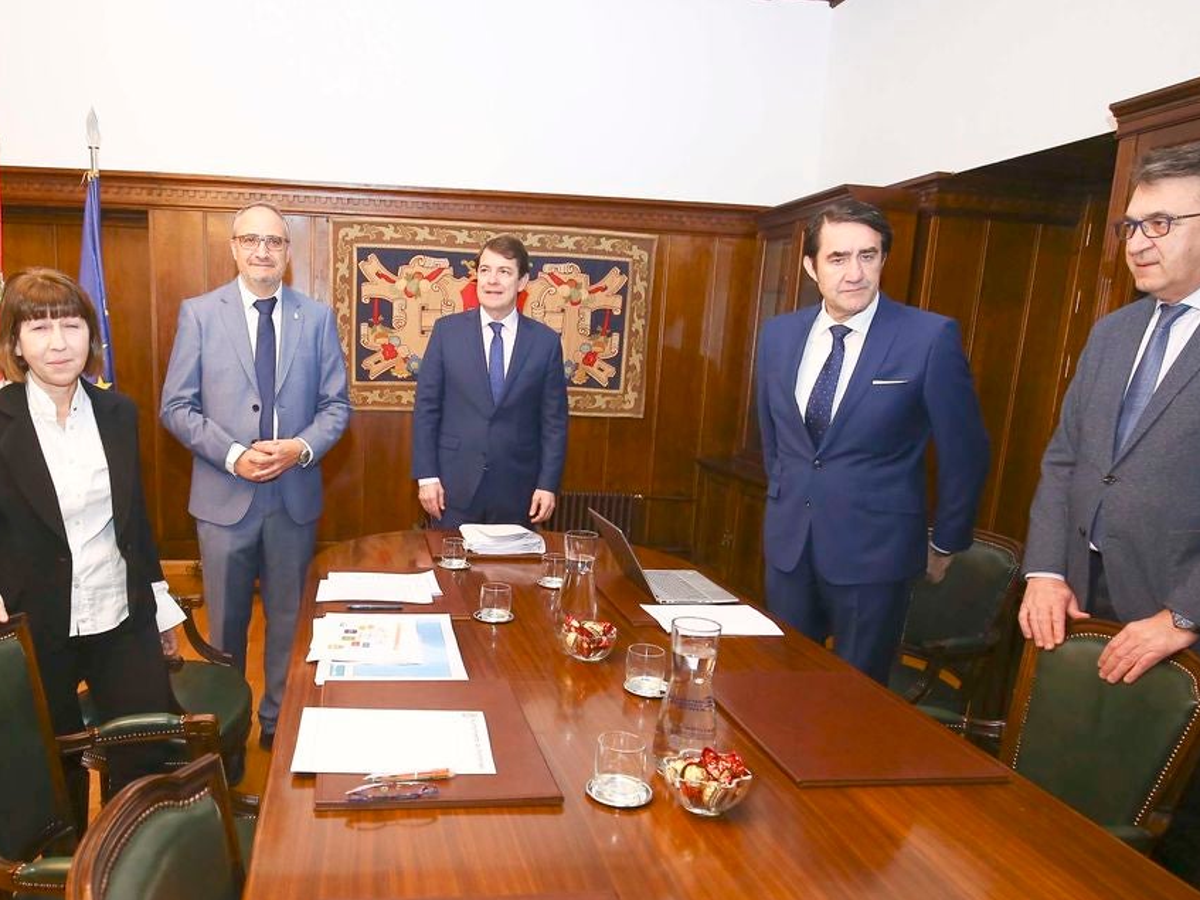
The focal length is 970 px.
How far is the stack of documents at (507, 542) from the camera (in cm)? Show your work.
Edges: (463, 540), (543, 540)
Actual size ≈ 23.9 cm
Apparent size = 543 − 463 = 80 px
Depth = focal length × actual size / apparent size = 970 × 23.9 / 80 = 289.8 cm
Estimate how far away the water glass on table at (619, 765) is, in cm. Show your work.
Edges: (619, 730), (619, 810)
Actual size ≈ 11.1 cm
Apparent size = 810 − 730 = 80 px
Depth = focal length × actual size / apparent size = 970 × 11.1 / 80 = 134.6 cm
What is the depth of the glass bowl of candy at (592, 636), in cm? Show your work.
Edges: (560, 634), (617, 634)
Actual size ≈ 11.1 cm
Apparent size = 617 − 560 = 57 px
Depth = focal length × actual size / apparent size = 970 × 11.1 / 57 = 188.9 cm
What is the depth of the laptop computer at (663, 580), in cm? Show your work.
Edges: (588, 513), (739, 603)
Actual size ≈ 43.6 cm
Apparent size = √((739 − 588)² + (603 − 513)²) = 176 px
Depth = focal length × actual size / apparent size = 970 × 43.6 / 176 = 240.3 cm
